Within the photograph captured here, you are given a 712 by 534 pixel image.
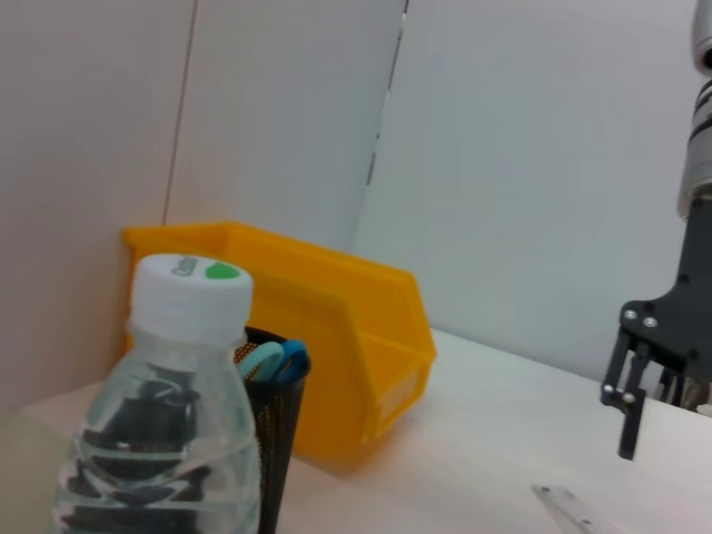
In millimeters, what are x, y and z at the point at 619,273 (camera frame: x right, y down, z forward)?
(313, 3, 789)

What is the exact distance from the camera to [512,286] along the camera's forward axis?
839 millimetres

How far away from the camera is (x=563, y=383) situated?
0.763 metres

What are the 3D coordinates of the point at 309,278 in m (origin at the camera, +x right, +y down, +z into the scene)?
(-0.033, 0.007, 0.583)

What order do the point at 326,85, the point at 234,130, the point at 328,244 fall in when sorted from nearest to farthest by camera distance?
the point at 234,130 < the point at 326,85 < the point at 328,244

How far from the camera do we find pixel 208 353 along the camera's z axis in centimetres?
18.3

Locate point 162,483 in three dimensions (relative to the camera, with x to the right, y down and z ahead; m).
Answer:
(-0.049, 0.056, 0.180)

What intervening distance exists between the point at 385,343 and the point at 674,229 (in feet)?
1.321

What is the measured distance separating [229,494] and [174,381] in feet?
0.118

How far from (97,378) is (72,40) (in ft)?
0.809

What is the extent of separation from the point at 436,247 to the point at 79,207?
0.511 metres

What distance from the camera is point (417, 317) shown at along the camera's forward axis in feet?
1.822

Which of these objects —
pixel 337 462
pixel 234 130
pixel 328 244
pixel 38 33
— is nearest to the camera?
pixel 38 33

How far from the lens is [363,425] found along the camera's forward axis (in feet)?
1.451

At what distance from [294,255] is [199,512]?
1.351 feet

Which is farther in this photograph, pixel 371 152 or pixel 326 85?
pixel 371 152

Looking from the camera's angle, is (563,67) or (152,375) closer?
(152,375)

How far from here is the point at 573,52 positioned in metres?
0.780

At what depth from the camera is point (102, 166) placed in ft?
1.523

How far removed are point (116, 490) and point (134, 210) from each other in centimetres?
35.4

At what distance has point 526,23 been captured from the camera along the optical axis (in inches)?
31.33

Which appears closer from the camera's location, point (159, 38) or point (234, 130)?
point (159, 38)

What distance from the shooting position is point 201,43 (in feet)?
1.714
